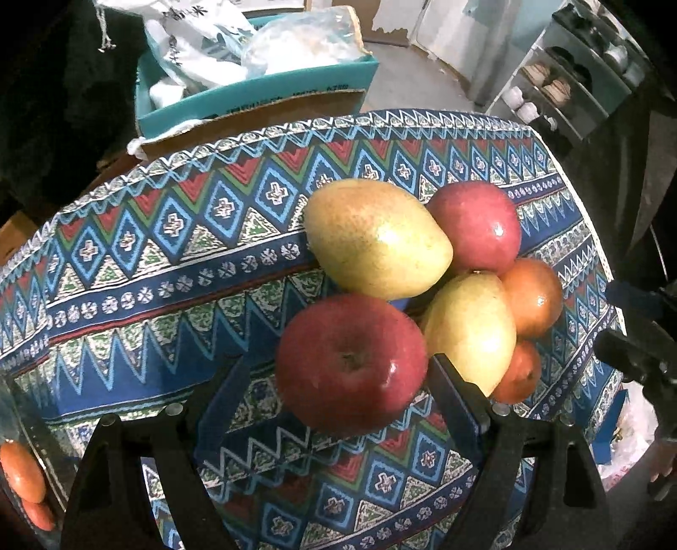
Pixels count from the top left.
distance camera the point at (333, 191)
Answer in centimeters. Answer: 12.8 cm
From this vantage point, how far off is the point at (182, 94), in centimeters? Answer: 25.0 cm
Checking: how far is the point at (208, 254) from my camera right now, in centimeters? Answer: 15.0 cm
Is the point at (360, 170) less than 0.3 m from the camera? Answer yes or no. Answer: yes
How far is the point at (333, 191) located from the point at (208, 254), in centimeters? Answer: 8.7 cm
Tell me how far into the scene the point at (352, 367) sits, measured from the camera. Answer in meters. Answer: 0.096 m
